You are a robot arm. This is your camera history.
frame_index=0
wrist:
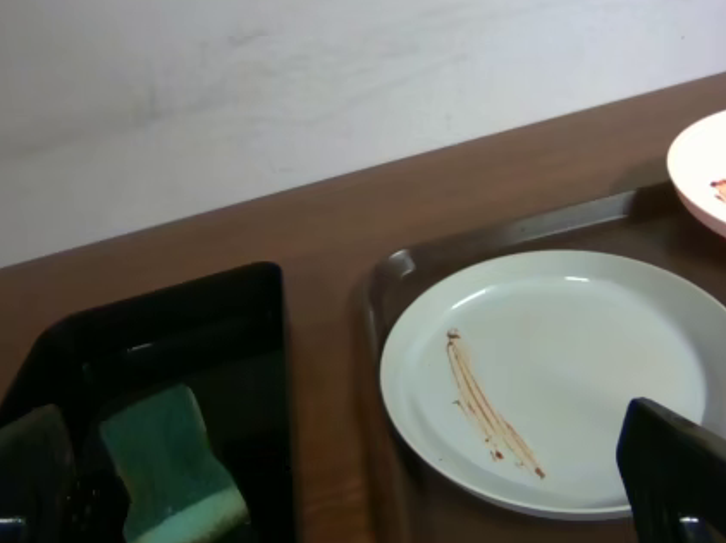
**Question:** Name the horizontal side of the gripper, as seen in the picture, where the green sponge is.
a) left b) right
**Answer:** a)

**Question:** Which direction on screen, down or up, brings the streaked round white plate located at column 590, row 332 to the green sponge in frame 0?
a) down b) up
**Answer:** a)

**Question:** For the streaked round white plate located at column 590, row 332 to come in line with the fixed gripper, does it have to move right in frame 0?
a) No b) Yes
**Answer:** a)

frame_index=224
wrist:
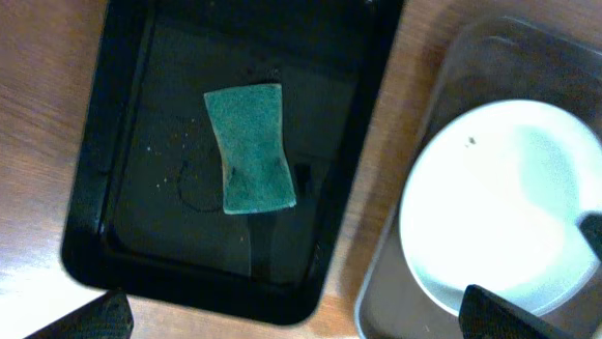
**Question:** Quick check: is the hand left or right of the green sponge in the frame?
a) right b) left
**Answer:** a)

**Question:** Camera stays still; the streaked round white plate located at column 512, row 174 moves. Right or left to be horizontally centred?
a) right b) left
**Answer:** b)

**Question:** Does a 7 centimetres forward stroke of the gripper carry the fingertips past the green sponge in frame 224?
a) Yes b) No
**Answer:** b)

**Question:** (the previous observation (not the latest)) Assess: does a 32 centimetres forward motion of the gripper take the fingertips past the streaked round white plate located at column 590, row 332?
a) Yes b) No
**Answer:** a)

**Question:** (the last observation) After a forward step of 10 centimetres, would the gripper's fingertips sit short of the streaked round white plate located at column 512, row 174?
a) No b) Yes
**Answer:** b)

